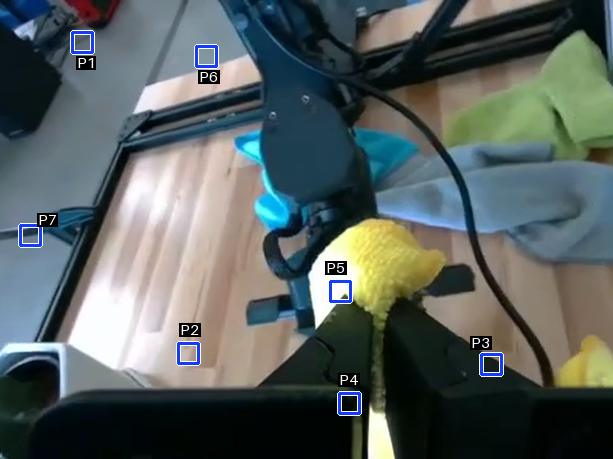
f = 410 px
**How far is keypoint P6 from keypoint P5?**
Around 110.4 in.

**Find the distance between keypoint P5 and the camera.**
Around 3.9 in.

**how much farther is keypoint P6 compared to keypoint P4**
Around 101.4 in.

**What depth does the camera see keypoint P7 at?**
Around 94.3 in.

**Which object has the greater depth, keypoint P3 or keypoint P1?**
Keypoint P1.

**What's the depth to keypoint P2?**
Around 19.4 in.

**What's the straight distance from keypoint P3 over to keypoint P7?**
Around 110.3 in.

